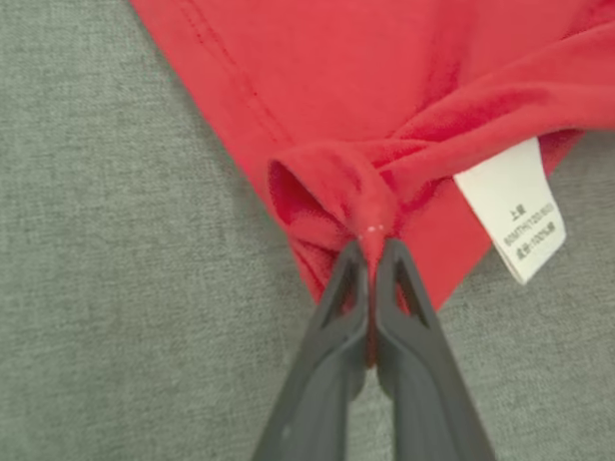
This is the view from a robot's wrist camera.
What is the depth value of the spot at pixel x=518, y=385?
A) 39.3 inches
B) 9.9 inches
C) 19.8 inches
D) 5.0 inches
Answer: D) 5.0 inches
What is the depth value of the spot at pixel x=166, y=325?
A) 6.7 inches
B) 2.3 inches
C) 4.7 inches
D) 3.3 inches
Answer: C) 4.7 inches
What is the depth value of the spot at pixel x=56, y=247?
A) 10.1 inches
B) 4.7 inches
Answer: B) 4.7 inches
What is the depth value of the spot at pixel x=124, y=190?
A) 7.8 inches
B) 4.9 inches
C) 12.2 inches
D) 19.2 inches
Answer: B) 4.9 inches
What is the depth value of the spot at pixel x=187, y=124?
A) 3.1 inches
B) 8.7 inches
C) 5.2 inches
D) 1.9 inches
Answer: C) 5.2 inches
